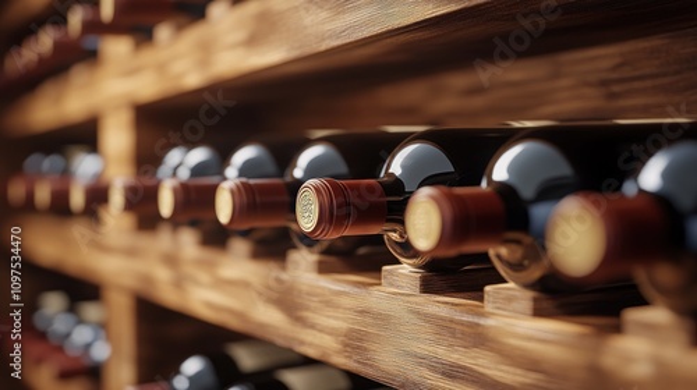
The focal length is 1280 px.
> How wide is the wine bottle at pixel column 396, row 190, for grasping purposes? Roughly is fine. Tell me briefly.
Roughly 6 centimeters.
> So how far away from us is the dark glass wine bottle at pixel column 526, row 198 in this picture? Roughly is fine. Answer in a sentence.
It's 59 centimeters away.
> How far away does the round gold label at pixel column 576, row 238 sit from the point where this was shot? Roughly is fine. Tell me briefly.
Around 51 centimeters.
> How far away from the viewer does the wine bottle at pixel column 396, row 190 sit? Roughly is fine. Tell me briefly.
Close to 67 centimeters.
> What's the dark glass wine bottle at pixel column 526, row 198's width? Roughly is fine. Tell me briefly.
About 7 centimeters, judging by the image.
